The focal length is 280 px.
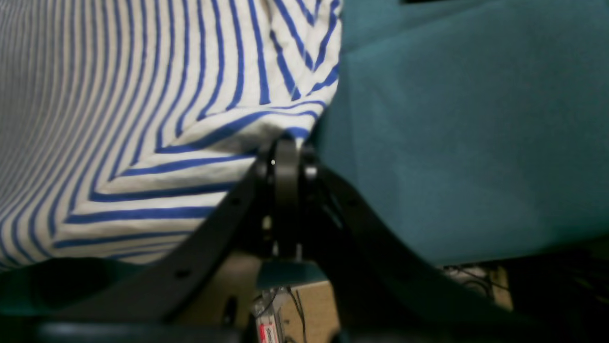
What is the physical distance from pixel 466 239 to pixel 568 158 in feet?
0.26

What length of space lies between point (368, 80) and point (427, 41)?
50mm

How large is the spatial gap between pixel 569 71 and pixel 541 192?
80 mm

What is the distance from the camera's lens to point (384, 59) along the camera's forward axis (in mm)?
217

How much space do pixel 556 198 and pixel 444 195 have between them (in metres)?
0.06

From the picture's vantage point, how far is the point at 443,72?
20.5 cm

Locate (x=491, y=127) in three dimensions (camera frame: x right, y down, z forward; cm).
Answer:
(12.4, -2.9, 19.3)

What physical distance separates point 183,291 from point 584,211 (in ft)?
0.74

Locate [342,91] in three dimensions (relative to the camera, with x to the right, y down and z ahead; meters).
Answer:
(0.029, -0.062, 0.222)

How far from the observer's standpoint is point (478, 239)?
18.7 cm

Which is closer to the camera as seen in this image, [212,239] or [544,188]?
[212,239]

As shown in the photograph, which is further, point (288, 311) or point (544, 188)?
point (288, 311)

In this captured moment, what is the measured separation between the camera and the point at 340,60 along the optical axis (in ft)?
0.74

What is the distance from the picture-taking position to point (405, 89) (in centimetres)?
21.0

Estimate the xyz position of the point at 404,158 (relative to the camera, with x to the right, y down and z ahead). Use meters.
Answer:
(0.071, -0.009, 0.204)

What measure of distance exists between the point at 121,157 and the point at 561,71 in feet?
1.04

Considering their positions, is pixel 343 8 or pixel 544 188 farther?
pixel 343 8

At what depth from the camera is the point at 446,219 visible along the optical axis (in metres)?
0.19

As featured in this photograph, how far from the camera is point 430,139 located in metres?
0.20

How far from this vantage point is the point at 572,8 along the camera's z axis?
190 mm

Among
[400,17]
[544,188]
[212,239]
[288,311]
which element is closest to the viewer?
[212,239]

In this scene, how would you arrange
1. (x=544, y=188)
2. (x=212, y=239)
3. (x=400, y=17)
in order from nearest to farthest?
1. (x=212, y=239)
2. (x=544, y=188)
3. (x=400, y=17)

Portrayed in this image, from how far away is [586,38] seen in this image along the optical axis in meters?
0.19
